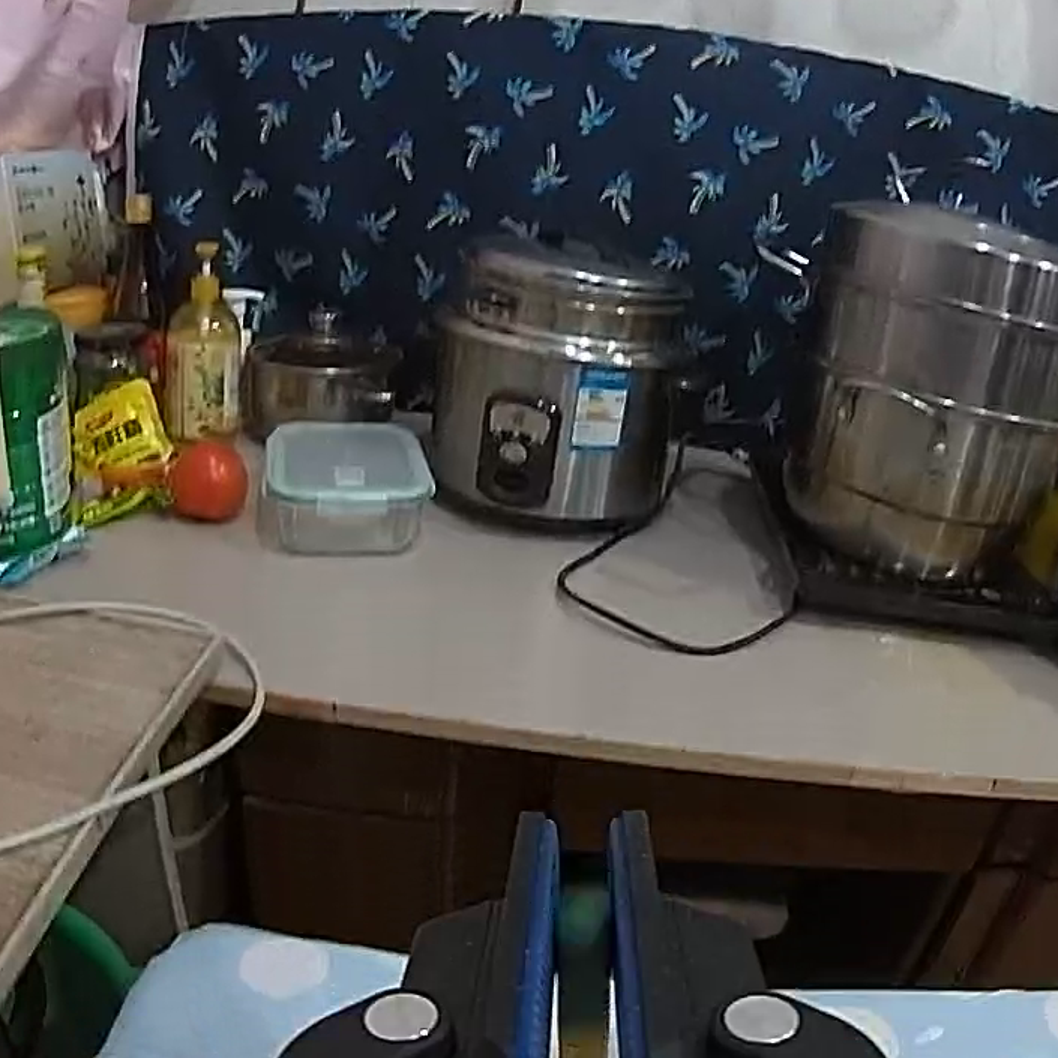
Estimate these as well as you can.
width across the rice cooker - 235mm
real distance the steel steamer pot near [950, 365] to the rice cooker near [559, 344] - 346mm
